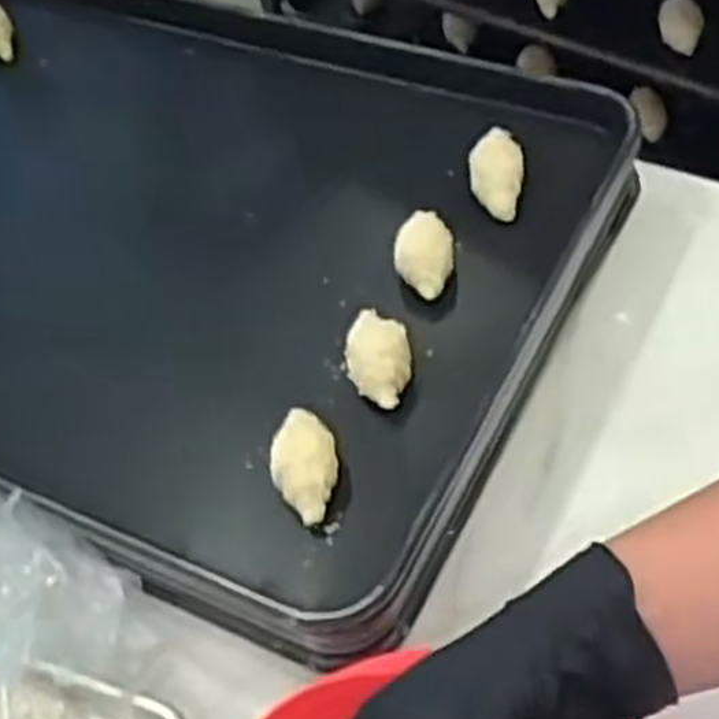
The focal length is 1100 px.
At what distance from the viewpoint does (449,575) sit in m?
0.579

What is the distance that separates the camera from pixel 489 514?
58.9 cm

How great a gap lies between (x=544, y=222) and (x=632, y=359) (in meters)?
0.102

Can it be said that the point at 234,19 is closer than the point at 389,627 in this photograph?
No

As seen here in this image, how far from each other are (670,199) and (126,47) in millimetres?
450

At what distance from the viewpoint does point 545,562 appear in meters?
0.587

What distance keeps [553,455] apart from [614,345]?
0.089m

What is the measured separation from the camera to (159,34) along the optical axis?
2.889 ft

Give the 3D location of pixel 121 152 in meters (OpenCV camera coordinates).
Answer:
(-0.169, -0.147, 0.780)

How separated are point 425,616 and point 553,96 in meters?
0.362

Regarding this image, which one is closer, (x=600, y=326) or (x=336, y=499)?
(x=336, y=499)

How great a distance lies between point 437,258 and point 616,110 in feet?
0.561

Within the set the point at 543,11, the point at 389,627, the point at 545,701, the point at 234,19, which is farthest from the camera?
the point at 543,11

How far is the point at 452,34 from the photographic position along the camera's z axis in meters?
1.030

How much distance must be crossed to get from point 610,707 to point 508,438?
0.731ft

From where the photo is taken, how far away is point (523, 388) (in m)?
0.609

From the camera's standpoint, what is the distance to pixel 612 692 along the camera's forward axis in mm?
395

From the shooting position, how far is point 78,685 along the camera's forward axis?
0.567 m

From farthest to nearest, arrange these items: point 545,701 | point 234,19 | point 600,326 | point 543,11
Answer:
point 543,11, point 234,19, point 600,326, point 545,701

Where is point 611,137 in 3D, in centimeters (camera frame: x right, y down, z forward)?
(16.3, -14.4, 70.2)

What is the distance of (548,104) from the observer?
2.394ft

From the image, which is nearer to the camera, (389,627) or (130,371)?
(389,627)

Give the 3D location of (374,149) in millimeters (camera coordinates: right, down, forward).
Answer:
(10, -143, 744)
